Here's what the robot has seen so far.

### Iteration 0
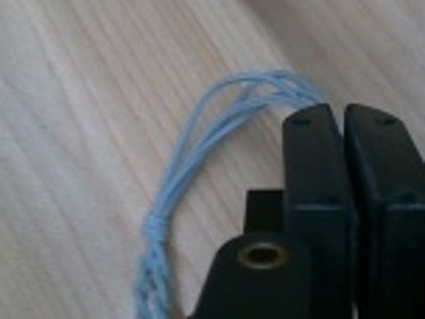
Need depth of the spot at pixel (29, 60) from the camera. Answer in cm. 14.4
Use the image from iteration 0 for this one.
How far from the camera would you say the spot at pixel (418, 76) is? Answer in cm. 12.8

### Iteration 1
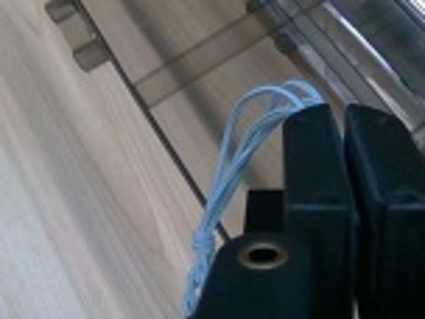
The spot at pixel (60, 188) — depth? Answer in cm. 29.5
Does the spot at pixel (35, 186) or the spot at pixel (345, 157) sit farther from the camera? spot at pixel (35, 186)
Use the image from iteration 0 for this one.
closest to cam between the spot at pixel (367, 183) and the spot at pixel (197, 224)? spot at pixel (367, 183)
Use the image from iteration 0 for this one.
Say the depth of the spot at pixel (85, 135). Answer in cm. 13.9

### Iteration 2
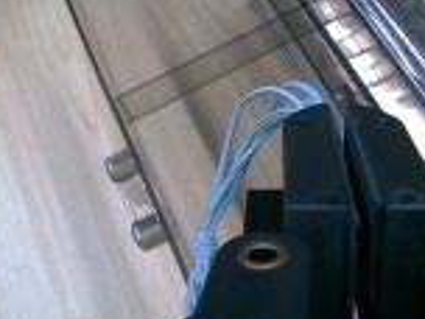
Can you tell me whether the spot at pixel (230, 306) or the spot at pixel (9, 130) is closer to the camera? spot at pixel (230, 306)
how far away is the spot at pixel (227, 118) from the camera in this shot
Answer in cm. 30.0

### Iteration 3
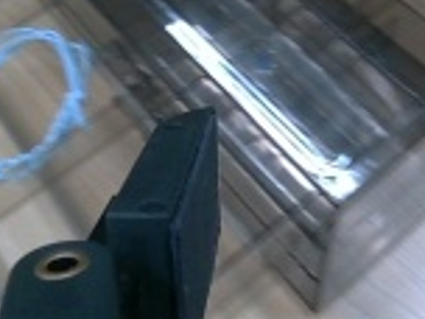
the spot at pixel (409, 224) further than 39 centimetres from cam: No
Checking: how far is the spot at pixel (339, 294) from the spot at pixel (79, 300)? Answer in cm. 21.1
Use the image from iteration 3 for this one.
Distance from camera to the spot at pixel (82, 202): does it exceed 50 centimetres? No
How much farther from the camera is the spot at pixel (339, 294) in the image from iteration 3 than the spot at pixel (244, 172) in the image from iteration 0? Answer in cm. 12.7
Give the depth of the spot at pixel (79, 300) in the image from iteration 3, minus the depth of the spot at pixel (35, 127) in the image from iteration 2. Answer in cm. -25.3
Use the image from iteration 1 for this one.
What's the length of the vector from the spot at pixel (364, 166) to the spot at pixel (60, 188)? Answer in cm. 23.0
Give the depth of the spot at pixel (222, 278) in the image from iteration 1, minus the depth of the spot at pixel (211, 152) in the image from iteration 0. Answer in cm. -6.6
